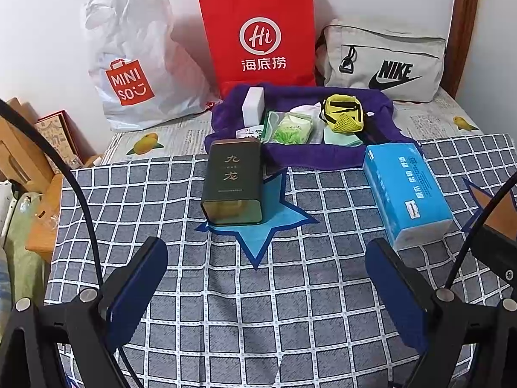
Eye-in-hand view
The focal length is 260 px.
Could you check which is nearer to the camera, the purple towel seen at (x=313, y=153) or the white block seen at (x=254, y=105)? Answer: The purple towel.
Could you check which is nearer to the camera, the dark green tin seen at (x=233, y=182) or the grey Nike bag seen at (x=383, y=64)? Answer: The dark green tin.
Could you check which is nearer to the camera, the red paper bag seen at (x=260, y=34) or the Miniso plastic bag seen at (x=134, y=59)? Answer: The Miniso plastic bag.
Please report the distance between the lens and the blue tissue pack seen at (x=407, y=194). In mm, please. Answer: 311 millimeters.
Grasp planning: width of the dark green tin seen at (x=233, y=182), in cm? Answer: 8.0 centimeters.
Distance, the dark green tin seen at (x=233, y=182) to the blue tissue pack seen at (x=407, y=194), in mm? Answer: 233 millimeters.
